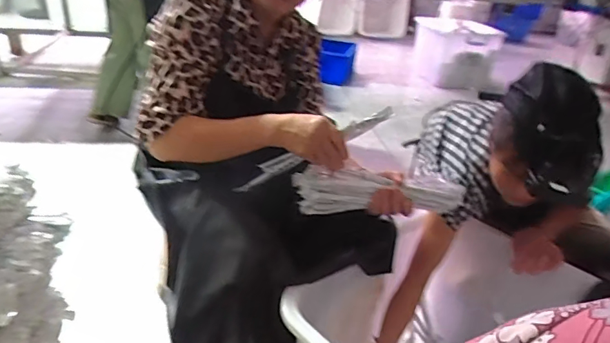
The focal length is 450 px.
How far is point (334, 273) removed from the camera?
2.692ft

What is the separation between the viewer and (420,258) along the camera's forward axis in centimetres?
96.4

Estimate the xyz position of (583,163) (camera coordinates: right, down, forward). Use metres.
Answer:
(0.457, -0.013, 0.744)

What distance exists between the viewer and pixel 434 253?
963mm

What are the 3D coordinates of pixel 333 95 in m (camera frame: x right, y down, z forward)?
(0.186, -0.494, 2.935)

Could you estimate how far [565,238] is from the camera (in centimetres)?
97.7

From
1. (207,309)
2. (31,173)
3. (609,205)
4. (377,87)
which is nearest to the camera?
(207,309)

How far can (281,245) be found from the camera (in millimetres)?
843

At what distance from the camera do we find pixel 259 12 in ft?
2.852

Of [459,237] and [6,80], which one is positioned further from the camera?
[6,80]

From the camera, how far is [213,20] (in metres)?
0.828

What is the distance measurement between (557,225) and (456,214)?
209mm

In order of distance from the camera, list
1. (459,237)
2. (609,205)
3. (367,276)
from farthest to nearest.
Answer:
1. (609,205)
2. (459,237)
3. (367,276)

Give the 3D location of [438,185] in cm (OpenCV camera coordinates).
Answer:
(24.6, 2.5, 83.3)

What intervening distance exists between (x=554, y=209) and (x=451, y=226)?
0.700ft

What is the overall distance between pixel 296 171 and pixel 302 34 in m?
0.358

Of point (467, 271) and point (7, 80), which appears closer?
point (467, 271)

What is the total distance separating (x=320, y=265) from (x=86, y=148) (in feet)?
5.450

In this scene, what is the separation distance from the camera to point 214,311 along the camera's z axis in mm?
832

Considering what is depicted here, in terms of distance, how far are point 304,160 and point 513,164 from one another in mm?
360

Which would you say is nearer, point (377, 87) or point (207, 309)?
point (207, 309)

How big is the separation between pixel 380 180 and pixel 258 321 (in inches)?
13.56

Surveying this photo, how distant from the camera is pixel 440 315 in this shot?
110.1 cm
